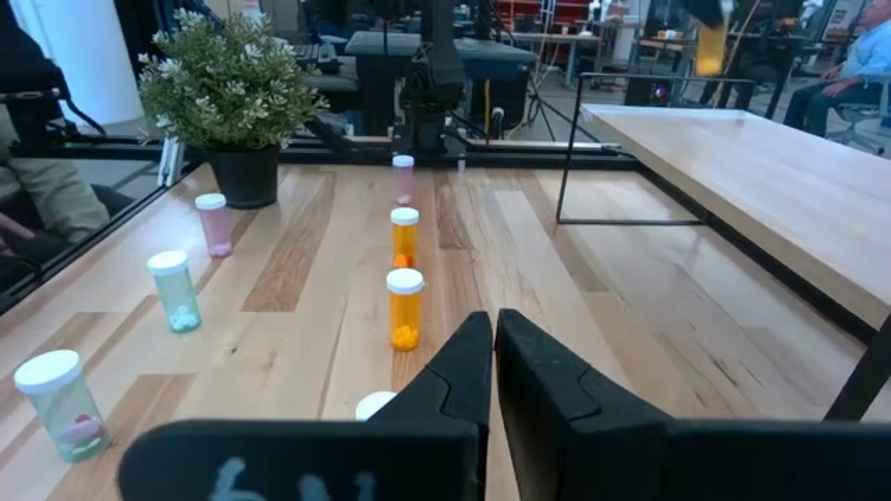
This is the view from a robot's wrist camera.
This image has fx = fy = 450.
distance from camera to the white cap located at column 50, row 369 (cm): 23.2
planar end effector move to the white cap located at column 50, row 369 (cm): left 22.0, down 8.3
